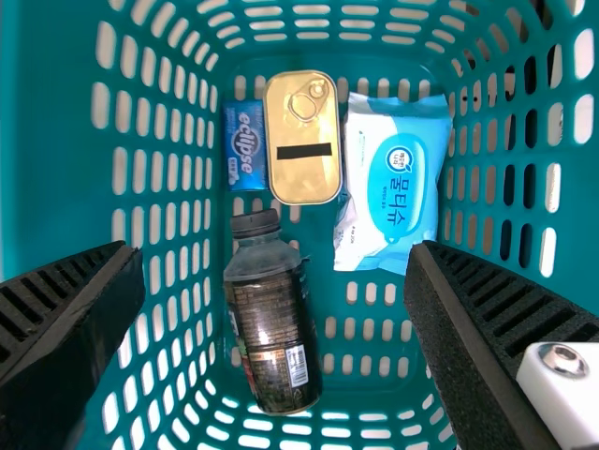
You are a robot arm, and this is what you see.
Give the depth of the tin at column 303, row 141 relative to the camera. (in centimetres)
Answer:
about 28.4 centimetres
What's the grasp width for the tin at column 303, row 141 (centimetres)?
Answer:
about 5.7 centimetres
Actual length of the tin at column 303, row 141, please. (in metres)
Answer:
about 0.101 metres
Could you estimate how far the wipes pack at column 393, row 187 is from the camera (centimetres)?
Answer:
about 28.0 centimetres
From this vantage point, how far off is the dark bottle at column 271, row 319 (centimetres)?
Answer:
about 28.2 centimetres
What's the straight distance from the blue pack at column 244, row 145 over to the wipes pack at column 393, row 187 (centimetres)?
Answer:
about 12.9 centimetres
